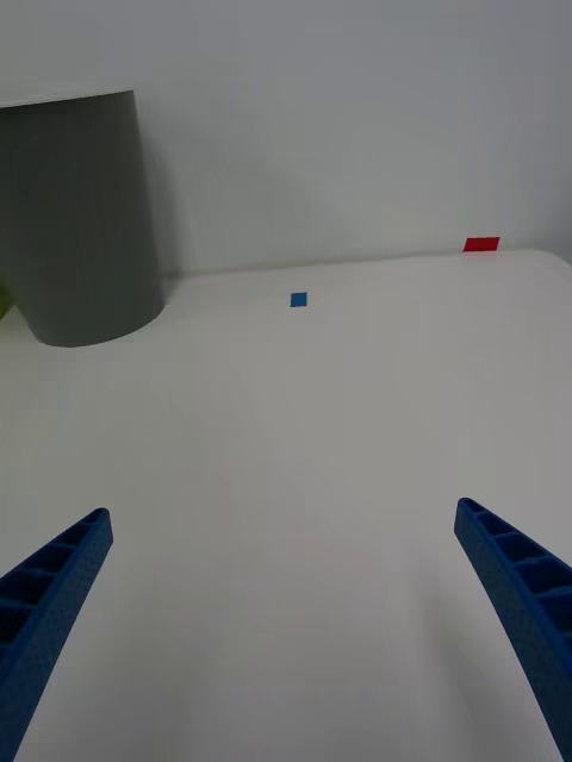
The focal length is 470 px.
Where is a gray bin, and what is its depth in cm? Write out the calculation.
Location: (84, 228)
Opposite edges: (56, 101), (90, 344)
Apparent span = sqrt((90 - 56)**2 + (344 - 101)**2) = 245 px
Actual span ~ 24.5 cm
Distance = focal length * actual span / apparent span = 470 * 24.5 / 245 = 47.0 cm
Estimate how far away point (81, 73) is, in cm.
54.5
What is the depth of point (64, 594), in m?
0.12
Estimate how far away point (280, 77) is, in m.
0.52
